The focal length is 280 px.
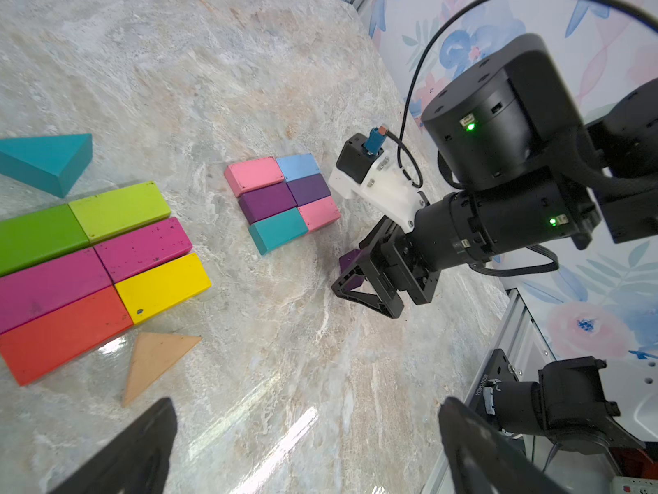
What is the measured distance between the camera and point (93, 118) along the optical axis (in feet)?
0.724

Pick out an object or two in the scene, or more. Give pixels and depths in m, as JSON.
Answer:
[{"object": "teal wedge", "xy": [40, 161], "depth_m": 0.166}, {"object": "tan triangle", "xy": [153, 359], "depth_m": 0.169}]

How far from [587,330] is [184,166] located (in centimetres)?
77.1

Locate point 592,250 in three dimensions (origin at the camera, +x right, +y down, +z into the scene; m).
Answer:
(0.487, 0.006, 0.552)

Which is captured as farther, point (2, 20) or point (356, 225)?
point (356, 225)

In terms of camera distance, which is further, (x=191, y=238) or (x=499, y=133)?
(x=191, y=238)

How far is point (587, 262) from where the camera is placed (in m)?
0.563

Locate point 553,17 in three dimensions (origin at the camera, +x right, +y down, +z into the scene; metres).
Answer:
(0.371, -0.358, 0.495)

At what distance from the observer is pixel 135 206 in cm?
20.5

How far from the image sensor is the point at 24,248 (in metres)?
0.158

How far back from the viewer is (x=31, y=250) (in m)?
0.159

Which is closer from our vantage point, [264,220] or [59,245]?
[59,245]

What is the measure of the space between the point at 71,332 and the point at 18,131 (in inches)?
5.81

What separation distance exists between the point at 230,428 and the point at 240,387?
2.8 centimetres

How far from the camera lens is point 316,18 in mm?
514

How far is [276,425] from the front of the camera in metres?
0.231

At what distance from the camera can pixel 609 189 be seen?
168mm

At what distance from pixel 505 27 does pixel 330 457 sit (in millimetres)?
699
